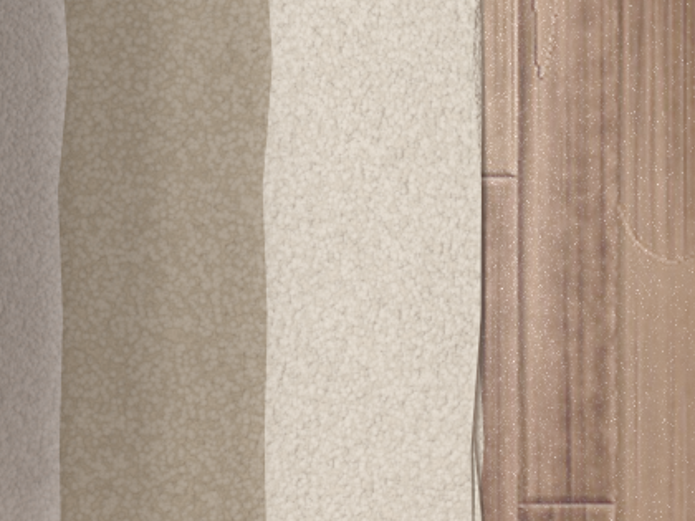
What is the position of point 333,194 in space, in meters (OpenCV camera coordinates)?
(-0.01, -0.06, 1.29)

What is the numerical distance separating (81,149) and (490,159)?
1.17 ft

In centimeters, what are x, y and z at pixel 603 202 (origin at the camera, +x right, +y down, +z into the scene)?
(22, -5, 128)

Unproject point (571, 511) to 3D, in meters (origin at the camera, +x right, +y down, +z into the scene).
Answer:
(0.20, 0.22, 1.27)

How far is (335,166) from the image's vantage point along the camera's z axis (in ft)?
4.22

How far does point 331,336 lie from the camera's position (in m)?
1.28

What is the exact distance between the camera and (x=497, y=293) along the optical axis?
1280mm

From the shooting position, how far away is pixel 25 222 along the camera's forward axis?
1303 millimetres

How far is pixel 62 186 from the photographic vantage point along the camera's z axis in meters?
1.30

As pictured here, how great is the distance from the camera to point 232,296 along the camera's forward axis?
1.29 m

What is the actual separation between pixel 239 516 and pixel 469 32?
0.47 meters

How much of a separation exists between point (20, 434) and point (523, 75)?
0.54m

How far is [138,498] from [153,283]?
0.62ft

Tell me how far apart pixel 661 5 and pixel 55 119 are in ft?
1.77

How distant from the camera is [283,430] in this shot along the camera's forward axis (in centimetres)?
129

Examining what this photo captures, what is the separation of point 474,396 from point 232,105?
33 cm

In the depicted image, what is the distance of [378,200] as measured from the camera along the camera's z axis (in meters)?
1.28

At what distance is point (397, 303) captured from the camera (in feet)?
4.18
